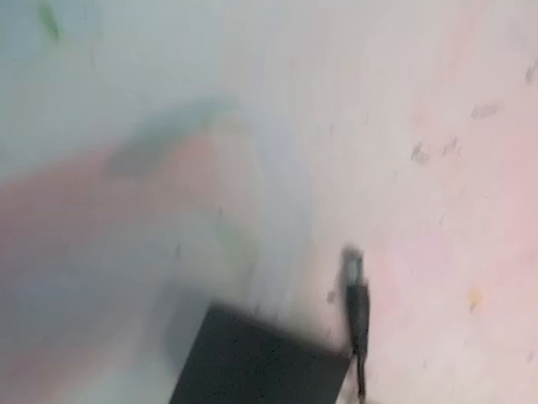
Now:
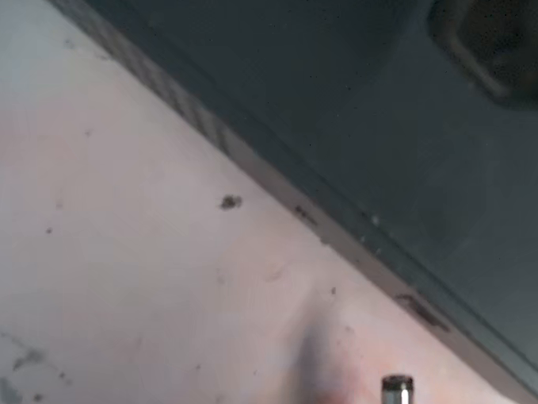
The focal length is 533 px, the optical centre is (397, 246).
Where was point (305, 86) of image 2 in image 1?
out of view
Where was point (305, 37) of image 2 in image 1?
out of view
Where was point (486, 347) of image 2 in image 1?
out of view
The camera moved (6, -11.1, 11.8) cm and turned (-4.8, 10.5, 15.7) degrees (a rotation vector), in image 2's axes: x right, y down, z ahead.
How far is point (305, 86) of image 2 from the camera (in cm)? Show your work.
Match in image 1: out of view, so can't triangulate
Depth by eye ~ 8.7 cm
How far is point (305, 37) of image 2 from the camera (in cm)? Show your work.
Match in image 1: out of view, so can't triangulate
Depth by eye ~ 8.8 cm
